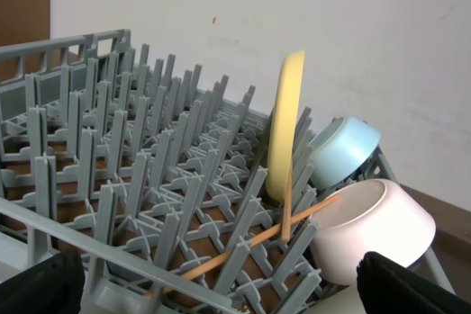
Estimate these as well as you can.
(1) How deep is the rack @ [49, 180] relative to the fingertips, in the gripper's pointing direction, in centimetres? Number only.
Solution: 12.8
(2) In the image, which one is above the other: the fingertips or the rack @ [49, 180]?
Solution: the rack @ [49, 180]
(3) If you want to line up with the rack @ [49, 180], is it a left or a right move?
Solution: left
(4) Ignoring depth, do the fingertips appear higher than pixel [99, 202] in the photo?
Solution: no
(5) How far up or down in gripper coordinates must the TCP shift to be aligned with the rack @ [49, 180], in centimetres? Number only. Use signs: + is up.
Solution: -4.1
